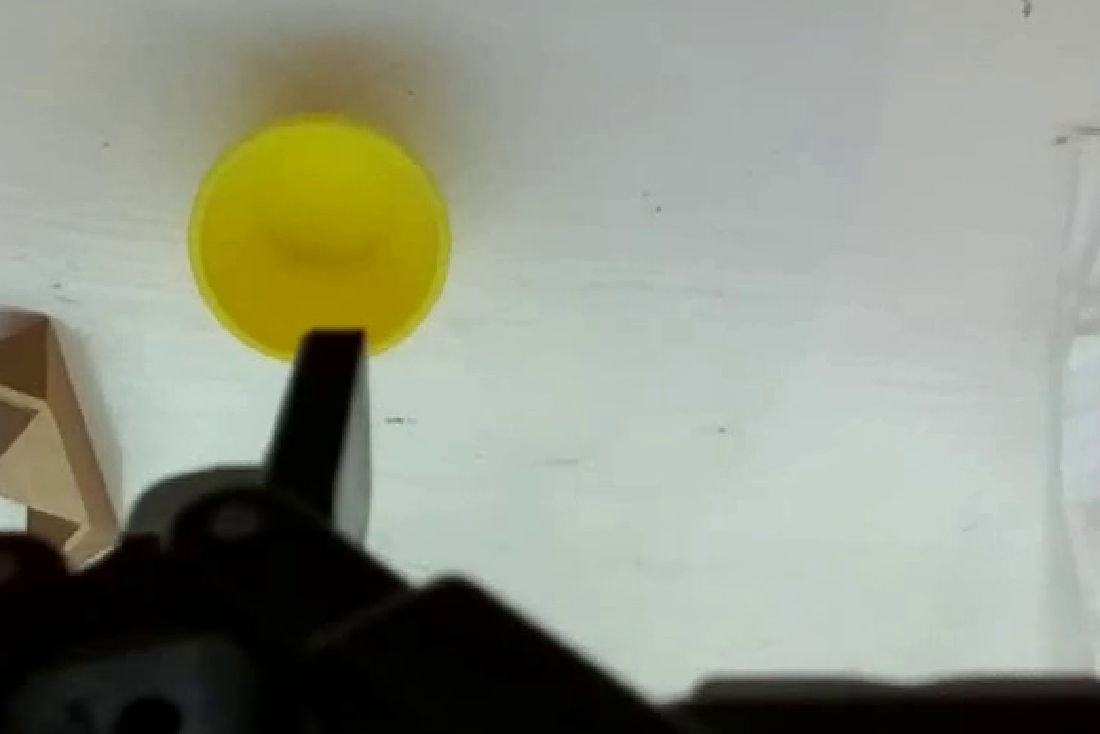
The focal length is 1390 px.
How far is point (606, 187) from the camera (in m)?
0.349
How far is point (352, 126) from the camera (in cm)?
30.1
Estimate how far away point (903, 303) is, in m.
0.362
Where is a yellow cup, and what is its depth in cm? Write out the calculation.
Location: (322, 234)
Endpoints: (191, 246), (447, 224)
Apparent span = sqrt((447 - 191)**2 + (246 - 224)**2) = 257 px
True span ~ 5.8 cm
Depth = focal length * true span / apparent span = 1390 * 5.8 / 257 = 31.4 cm
